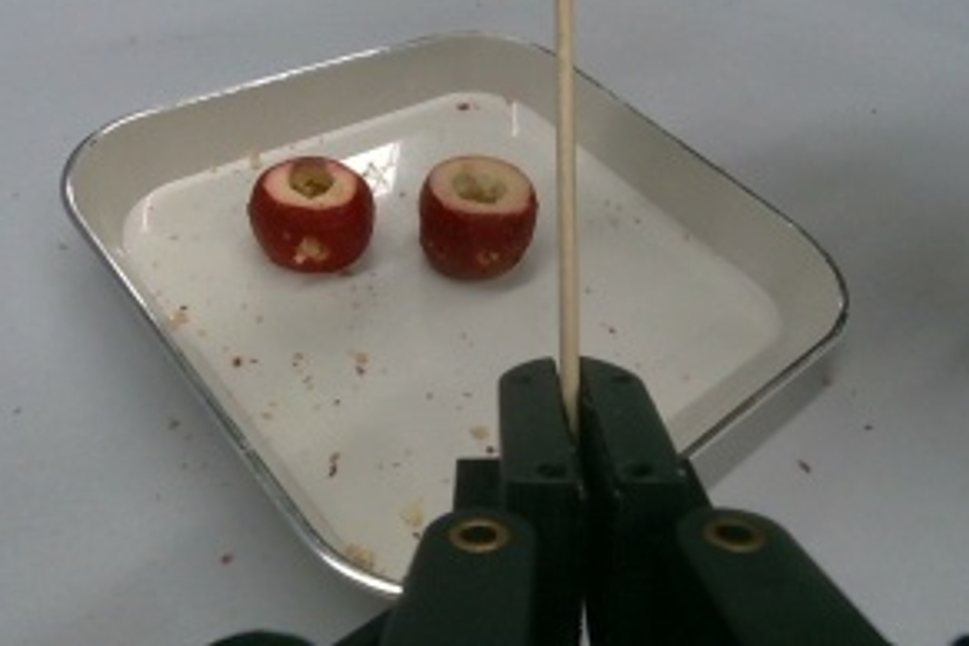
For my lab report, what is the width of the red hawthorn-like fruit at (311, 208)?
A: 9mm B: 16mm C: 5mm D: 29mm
D: 29mm
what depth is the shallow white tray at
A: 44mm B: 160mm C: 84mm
B: 160mm
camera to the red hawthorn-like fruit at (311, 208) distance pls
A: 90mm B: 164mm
B: 164mm
